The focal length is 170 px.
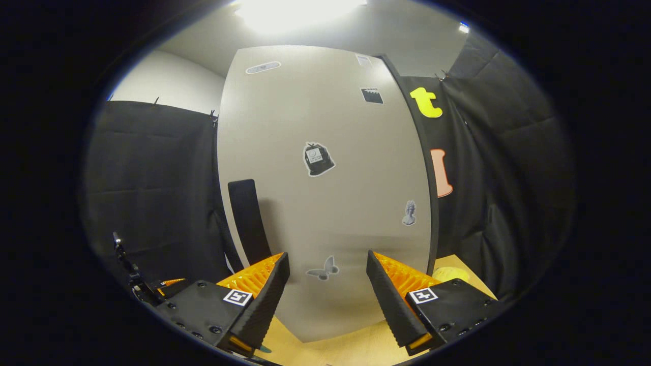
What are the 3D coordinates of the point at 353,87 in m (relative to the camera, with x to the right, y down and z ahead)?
(0.053, -0.218, 0.254)

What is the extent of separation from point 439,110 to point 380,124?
3.001 ft

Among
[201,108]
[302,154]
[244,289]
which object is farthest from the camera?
[201,108]

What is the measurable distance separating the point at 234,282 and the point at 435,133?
3.505 ft

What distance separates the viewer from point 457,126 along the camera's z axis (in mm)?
711

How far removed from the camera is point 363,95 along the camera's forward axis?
254 millimetres

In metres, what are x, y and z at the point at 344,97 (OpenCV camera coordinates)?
(0.032, -0.183, 0.253)

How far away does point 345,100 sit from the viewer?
0.253m

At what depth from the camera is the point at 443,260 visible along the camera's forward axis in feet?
2.104

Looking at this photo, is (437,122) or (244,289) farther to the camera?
(437,122)

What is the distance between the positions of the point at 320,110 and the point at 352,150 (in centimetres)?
9.8

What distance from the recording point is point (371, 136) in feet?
0.827

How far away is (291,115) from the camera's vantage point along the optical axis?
249 mm

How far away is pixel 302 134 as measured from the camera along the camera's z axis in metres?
0.249

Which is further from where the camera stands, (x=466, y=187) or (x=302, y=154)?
(x=466, y=187)

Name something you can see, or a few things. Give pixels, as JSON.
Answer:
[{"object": "table", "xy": [356, 345]}]

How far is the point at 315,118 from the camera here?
25.0 centimetres

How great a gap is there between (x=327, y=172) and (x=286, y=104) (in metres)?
0.160
